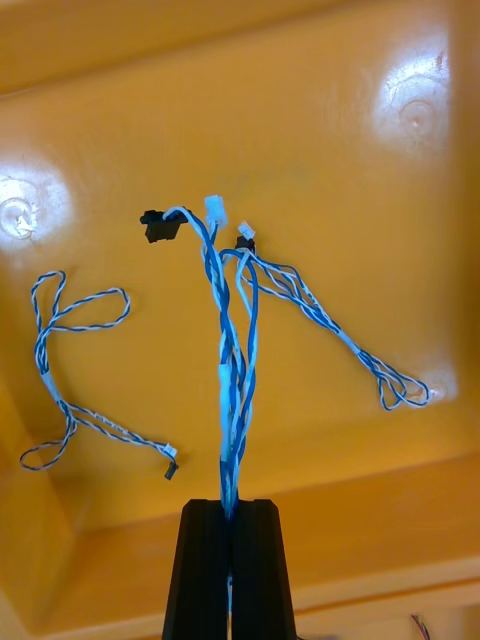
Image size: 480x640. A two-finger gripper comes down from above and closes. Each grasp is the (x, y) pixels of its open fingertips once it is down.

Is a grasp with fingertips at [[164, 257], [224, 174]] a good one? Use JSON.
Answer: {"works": true}

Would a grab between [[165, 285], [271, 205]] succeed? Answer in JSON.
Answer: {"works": true}

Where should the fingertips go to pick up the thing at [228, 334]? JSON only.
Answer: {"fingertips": [[169, 394], [292, 416]]}

